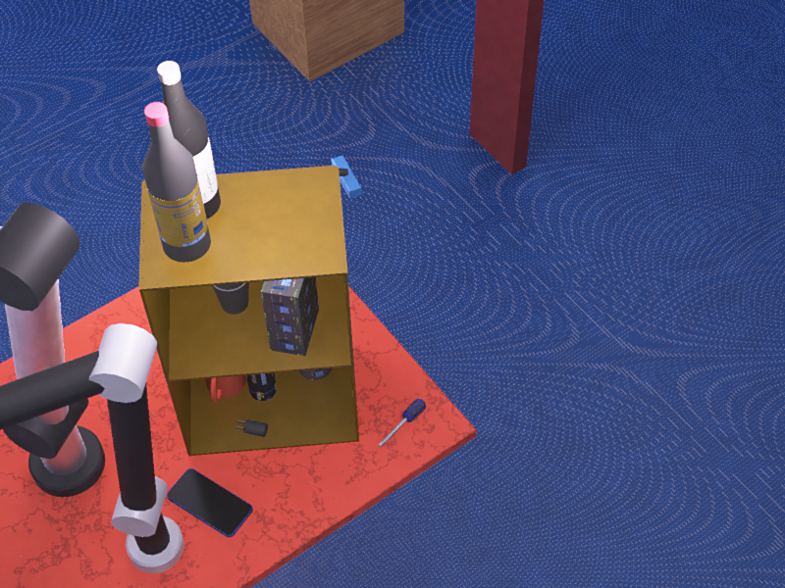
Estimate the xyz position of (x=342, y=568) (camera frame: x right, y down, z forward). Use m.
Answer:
(-0.123, 0.685, 3.227)

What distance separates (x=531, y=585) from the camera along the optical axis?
3.19 m

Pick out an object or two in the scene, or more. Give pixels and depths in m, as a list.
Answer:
- bottle [174,191]: 1.877 m
- screwdriver [407,416]: 2.440 m

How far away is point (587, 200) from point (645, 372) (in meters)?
0.62

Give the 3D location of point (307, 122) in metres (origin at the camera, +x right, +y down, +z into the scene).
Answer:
(-0.269, -0.542, 4.101)

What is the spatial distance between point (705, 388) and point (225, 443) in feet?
5.21

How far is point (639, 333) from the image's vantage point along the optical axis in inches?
142.59

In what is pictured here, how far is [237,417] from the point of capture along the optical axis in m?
2.46

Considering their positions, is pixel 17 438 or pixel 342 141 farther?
pixel 342 141

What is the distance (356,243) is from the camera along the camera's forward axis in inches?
150.36

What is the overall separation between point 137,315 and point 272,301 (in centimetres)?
59.6

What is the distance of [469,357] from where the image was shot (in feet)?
11.76

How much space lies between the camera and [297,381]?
8.230 ft

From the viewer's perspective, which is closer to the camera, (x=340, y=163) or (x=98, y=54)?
(x=340, y=163)

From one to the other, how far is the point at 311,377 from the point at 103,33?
2273mm

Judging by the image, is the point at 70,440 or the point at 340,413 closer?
the point at 70,440

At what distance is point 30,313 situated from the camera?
187.8cm

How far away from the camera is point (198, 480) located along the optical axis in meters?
2.38
